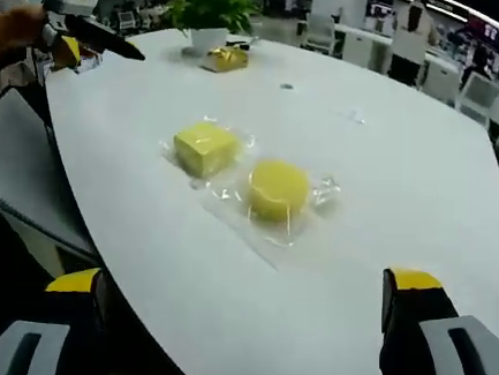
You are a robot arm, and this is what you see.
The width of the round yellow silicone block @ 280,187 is 7.3 centimeters.
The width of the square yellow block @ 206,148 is 9.3 centimeters.
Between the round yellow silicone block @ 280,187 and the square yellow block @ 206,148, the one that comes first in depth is the round yellow silicone block.
